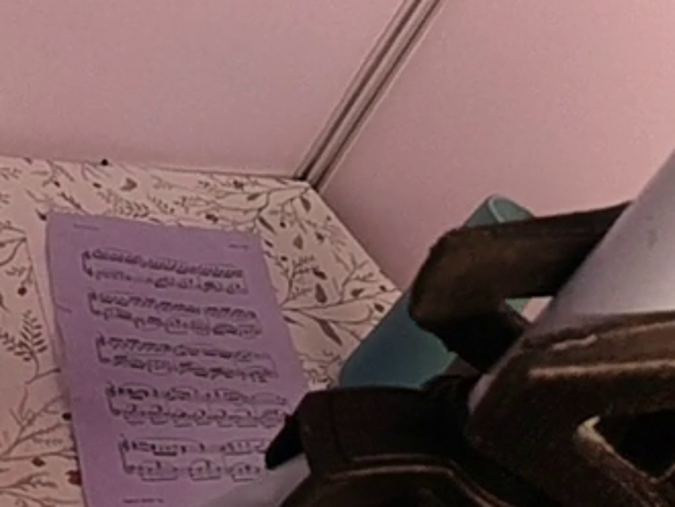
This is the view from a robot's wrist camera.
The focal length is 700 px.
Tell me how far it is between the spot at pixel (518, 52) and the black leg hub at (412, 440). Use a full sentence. The estimated distance from the black leg hub at (412, 440) to the spot at pixel (518, 52) is 0.719 meters.
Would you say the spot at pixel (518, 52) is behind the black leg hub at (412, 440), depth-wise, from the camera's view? yes
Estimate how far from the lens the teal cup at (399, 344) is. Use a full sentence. The teal cup at (399, 344) has a depth from the camera of 0.553 meters.
